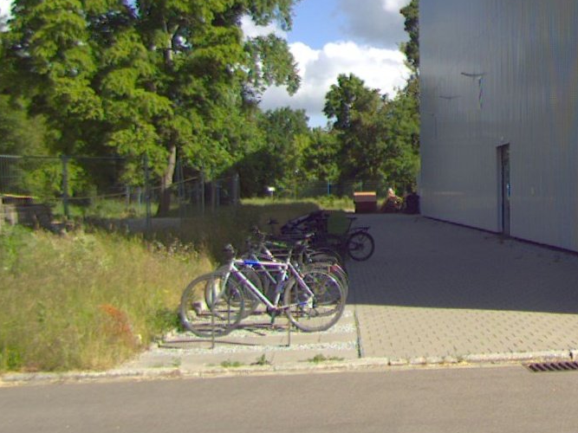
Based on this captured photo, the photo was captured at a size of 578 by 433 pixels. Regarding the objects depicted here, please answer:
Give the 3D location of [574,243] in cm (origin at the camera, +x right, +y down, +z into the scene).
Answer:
(622, 60, 1797)

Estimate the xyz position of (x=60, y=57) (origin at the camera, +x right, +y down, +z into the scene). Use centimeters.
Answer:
(-1038, -727, 4400)

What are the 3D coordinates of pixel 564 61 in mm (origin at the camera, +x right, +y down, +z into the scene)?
(6224, -3412, 18628)

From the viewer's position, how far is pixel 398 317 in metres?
9.85

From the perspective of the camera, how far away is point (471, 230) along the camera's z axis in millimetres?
27931

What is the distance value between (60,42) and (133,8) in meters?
4.47

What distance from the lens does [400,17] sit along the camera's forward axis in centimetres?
7406

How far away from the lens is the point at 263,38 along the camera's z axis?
64366 millimetres

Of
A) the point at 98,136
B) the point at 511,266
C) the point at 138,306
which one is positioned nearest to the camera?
the point at 138,306

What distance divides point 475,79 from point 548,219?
12465 mm

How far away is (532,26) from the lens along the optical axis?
859 inches

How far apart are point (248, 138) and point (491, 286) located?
179 feet

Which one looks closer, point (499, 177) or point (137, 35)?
point (499, 177)

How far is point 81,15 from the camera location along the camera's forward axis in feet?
165

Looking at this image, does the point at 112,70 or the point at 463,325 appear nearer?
the point at 463,325

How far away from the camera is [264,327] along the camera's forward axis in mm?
9592

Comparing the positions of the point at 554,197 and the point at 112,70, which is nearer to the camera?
the point at 554,197

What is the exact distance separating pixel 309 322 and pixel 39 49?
3708 cm

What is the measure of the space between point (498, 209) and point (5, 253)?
19.9 meters

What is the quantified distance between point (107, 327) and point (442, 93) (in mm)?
34972

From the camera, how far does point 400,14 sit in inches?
2943

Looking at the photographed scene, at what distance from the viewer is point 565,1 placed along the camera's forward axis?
18.4m

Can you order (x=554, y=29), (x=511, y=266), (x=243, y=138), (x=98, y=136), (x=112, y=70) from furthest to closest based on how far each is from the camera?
(x=243, y=138)
(x=98, y=136)
(x=112, y=70)
(x=554, y=29)
(x=511, y=266)
